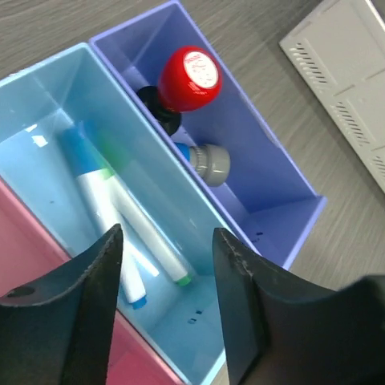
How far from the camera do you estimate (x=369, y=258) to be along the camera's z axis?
1.186 ft

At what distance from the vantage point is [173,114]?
20.8cm

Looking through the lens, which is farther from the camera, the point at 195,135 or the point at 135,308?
the point at 195,135

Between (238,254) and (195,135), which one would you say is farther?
(195,135)

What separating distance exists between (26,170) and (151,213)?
8.6 cm

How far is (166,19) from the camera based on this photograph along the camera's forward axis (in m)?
0.203

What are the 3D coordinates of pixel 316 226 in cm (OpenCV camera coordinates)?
(12.6, 3.4, 32.6)

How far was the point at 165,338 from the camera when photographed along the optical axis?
0.196 metres

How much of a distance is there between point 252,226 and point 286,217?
34 mm

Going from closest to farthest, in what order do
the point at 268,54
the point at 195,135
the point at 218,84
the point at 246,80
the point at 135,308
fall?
the point at 218,84
the point at 135,308
the point at 195,135
the point at 246,80
the point at 268,54

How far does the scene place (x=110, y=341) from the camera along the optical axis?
0.376ft

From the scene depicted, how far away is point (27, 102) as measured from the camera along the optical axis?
0.539ft

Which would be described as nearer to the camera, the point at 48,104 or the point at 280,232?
the point at 48,104

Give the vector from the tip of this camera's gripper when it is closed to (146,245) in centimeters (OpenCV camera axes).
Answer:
(-2.3, 1.9, 7.4)

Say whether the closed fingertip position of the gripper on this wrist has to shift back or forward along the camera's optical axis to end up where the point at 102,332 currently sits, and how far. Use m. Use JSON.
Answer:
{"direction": "back", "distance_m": 0.047}

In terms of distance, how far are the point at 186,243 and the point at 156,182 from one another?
52 mm

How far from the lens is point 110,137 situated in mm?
194

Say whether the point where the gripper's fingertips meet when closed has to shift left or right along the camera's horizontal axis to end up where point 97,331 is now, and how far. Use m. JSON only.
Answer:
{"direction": "left", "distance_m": 0.019}

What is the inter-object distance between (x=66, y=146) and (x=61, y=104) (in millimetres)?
28

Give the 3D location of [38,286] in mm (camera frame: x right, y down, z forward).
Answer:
(-39, 24, 77)

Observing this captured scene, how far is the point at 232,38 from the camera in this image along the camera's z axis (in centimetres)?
31.7

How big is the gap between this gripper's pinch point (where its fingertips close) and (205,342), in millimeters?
67

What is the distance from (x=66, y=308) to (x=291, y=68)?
361mm

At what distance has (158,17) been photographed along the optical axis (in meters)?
0.194

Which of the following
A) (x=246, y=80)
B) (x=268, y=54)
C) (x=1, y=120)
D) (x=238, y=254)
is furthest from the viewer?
(x=268, y=54)

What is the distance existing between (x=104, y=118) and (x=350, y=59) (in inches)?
10.52

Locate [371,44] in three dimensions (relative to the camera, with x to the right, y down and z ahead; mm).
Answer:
(169, -140, 303)
